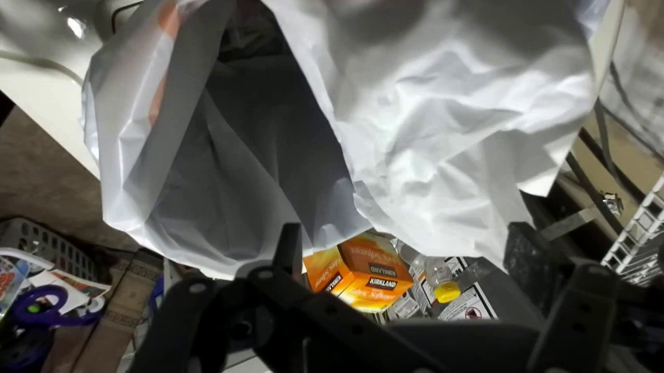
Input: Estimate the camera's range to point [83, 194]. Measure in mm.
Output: About 1696 millimetres.
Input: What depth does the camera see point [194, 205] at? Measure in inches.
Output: About 10.2 inches.
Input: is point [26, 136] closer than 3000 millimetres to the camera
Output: Yes.
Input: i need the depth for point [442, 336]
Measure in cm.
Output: About 9.0 centimetres.
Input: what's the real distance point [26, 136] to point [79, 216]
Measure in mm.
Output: About 510 millimetres.
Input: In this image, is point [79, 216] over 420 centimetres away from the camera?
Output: No.
